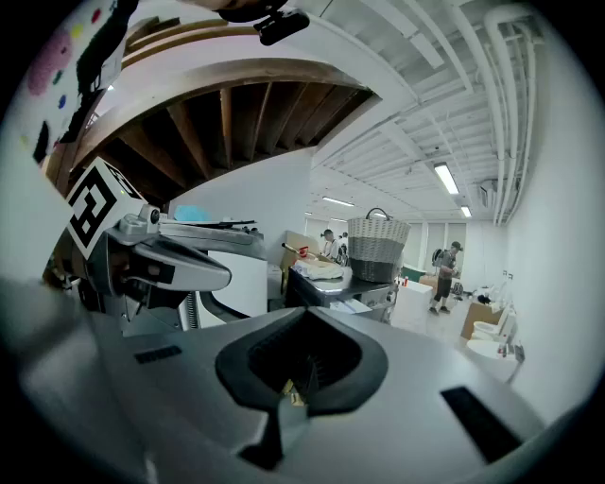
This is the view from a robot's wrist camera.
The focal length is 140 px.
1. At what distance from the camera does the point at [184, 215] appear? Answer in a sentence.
Its depth is about 0.528 meters.
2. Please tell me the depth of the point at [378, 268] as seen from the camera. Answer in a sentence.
The camera is 0.838 meters from the point at [378, 268].
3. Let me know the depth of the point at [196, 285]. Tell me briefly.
Somewhere near 0.103 meters.
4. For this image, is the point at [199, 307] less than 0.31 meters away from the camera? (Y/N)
N
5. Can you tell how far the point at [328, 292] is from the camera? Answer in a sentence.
It's 0.619 meters away.
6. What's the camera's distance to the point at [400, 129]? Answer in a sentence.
The point at [400, 129] sits about 1.368 meters away.
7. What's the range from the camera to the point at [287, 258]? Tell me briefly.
1.637 meters.
